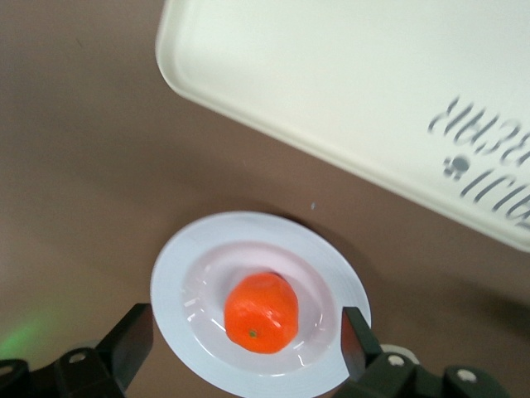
**Sideways move to line up with the plate at pixel column 224, row 248, please.**
3.2 centimetres to the left

**How far is the orange displaced sideways from the gripper fingers?**
0.5 centimetres to the right

**Measured only along the gripper's pointing direction, how far away from the fingertips is the orange?**
Approximately 11.1 centimetres

**Vertically, in the tool's frame, how far is it from the tool tip's line to the plate at pixel column 224, row 248?**
0.6 centimetres up

